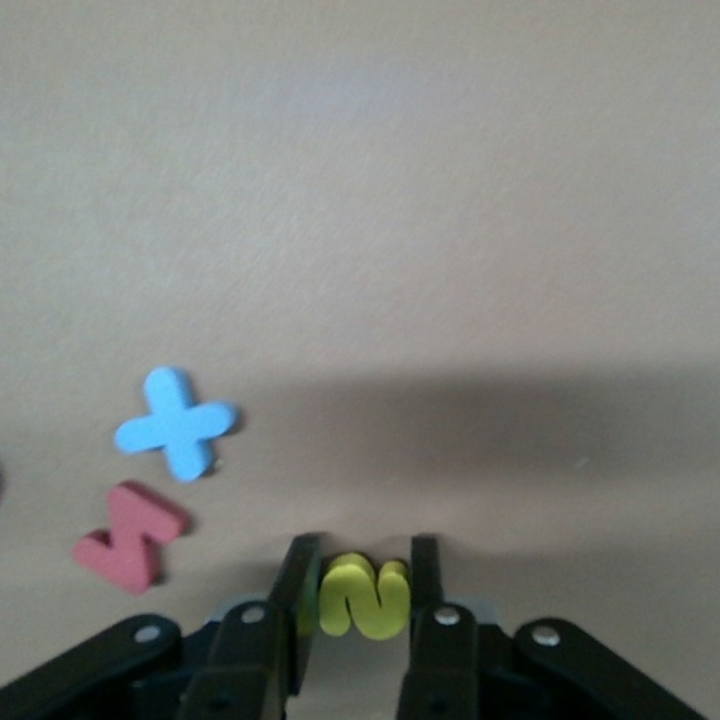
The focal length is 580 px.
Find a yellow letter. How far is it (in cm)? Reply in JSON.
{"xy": [362, 597], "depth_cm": 15.0}
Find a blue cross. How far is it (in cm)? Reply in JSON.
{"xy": [177, 423], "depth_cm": 15.2}
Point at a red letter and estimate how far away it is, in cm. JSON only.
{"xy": [129, 534], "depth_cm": 15.4}
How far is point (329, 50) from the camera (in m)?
0.15
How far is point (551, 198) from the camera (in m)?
0.16
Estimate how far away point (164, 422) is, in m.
0.15
